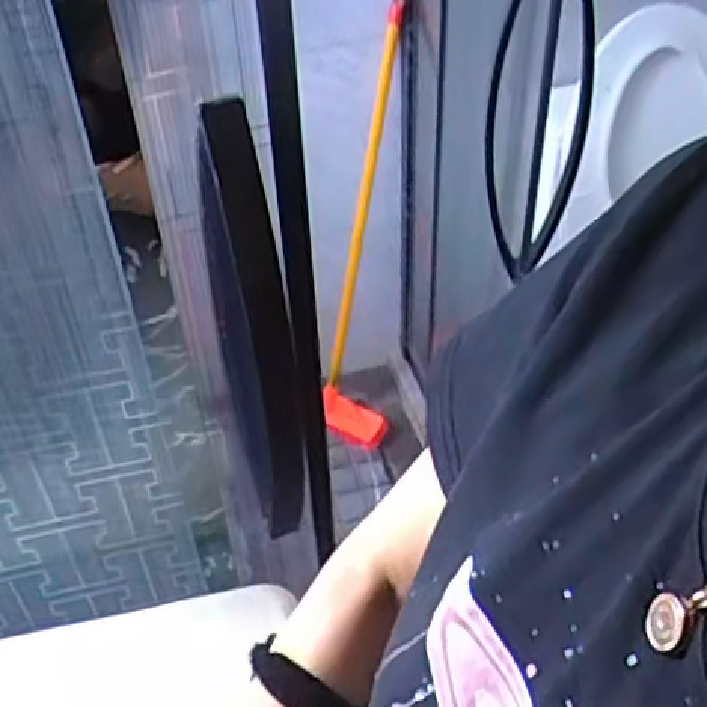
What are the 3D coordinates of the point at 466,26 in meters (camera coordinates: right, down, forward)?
(0.156, -0.451, 1.256)

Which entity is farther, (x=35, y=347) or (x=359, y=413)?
(x=359, y=413)

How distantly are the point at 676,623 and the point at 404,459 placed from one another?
1694mm

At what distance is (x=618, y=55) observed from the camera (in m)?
1.497

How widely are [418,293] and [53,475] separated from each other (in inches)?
50.67

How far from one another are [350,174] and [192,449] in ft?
3.429

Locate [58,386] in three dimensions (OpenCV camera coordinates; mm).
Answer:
(-214, 24, 646)

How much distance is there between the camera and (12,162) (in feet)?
1.744

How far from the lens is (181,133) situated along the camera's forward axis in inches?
22.47

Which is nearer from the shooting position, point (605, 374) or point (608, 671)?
point (608, 671)

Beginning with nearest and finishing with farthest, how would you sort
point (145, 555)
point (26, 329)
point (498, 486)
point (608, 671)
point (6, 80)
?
point (608, 671)
point (498, 486)
point (6, 80)
point (26, 329)
point (145, 555)

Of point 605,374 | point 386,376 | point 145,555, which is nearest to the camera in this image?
point 605,374

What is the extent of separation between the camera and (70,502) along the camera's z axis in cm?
72.7

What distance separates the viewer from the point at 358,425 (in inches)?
71.79

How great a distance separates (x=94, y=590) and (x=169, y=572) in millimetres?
70

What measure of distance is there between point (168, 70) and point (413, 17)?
42.77 inches

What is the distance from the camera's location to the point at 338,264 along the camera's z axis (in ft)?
5.757

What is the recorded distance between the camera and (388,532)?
1.500 ft

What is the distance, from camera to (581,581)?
0.894 ft

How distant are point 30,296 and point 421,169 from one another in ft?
3.962

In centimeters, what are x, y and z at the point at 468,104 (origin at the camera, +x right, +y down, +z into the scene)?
(17.0, -36.8, 134.8)

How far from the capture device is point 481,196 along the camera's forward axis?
1.447m
